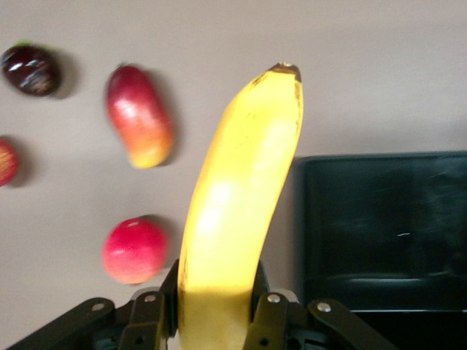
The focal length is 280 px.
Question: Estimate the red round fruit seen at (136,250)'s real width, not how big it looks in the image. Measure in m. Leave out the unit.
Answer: 0.077

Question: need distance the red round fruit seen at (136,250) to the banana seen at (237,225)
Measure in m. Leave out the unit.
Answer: 0.251

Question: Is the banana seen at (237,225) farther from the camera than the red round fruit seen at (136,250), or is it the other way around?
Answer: red round fruit

